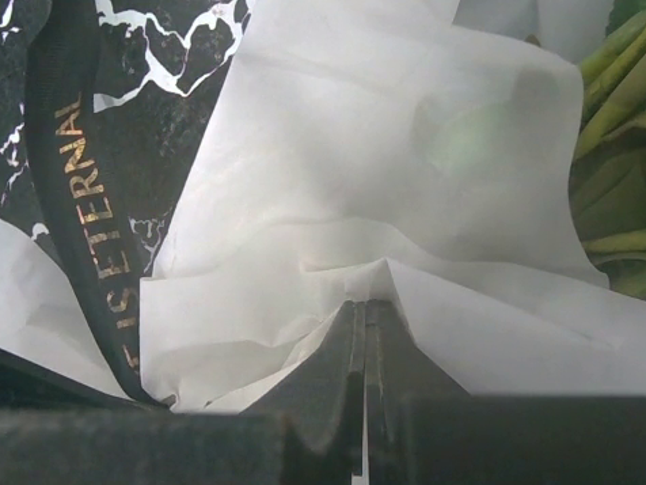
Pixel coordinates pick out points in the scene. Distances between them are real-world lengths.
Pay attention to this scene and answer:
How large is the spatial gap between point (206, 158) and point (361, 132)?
0.04 meters

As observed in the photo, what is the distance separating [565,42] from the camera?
113mm

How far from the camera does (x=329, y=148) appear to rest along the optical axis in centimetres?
12.5

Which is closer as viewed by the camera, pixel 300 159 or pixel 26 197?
pixel 300 159

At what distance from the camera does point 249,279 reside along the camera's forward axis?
0.471 ft

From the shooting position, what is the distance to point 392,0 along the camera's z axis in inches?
3.98

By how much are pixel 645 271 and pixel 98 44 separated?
0.17m

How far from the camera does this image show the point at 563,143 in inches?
3.62

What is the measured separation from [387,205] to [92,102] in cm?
12.5

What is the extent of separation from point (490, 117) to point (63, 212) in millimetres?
164

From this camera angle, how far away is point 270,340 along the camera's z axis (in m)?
0.15

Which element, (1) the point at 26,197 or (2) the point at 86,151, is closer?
(2) the point at 86,151

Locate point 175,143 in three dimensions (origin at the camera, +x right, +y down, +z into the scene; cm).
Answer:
(-4.5, -3.1, 18.6)

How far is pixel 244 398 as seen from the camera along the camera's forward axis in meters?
0.15

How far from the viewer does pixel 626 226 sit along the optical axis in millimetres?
95

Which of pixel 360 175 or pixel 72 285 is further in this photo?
pixel 72 285

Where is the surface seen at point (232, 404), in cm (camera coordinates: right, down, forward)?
(-2.3, 4.1, 15.3)

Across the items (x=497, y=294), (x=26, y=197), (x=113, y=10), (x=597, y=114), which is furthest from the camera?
(x=26, y=197)

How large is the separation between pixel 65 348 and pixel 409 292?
0.12m

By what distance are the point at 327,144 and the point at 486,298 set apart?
1.81 inches

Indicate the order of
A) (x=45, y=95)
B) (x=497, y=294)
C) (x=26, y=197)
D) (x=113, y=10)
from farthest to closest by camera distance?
(x=26, y=197)
(x=45, y=95)
(x=113, y=10)
(x=497, y=294)

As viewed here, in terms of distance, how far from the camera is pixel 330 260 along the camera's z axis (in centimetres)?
13.8

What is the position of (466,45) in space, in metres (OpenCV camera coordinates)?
(0.024, -0.033, 0.095)
